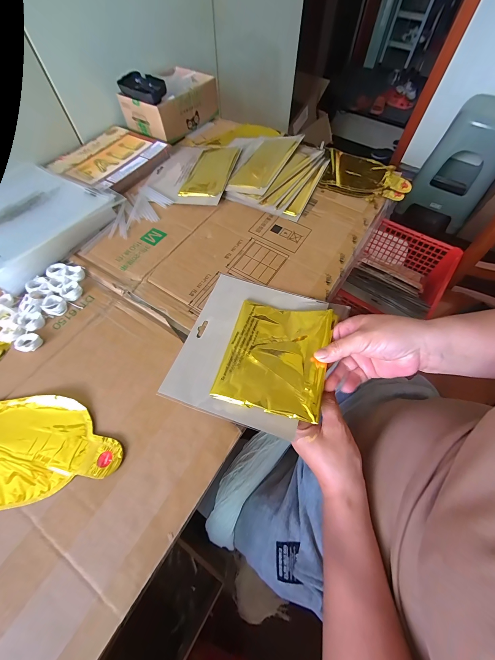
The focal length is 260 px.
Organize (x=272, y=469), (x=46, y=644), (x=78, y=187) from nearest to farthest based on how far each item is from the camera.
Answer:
(x=46, y=644) < (x=272, y=469) < (x=78, y=187)

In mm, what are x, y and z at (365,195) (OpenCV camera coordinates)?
(227, -259, 491)

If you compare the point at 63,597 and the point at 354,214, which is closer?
the point at 63,597

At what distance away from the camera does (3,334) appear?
33.8 cm

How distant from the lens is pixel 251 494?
39.2 cm

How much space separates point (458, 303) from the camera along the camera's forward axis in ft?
2.961

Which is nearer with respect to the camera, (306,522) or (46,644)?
(46,644)

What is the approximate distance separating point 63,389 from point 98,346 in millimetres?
61

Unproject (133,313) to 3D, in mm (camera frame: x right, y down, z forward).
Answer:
(-159, -23, 357)

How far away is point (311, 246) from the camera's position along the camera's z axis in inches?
16.66

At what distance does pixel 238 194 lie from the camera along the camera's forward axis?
46.2 centimetres

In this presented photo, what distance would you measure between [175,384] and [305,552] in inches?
10.33

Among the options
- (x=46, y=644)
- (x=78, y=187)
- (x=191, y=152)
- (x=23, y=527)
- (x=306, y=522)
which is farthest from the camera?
(x=191, y=152)

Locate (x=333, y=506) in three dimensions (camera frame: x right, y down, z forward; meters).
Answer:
(0.089, 0.182, 0.262)

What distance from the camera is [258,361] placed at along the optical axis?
31.0 centimetres

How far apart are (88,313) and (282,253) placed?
30.4cm

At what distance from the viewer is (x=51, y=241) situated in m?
0.395

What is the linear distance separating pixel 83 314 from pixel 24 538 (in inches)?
9.73

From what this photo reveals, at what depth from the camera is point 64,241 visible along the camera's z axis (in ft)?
1.334

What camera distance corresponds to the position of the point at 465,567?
14.8 centimetres

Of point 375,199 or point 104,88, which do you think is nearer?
point 375,199

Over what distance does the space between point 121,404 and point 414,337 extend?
32.7 centimetres

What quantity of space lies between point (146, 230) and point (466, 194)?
73.40 inches
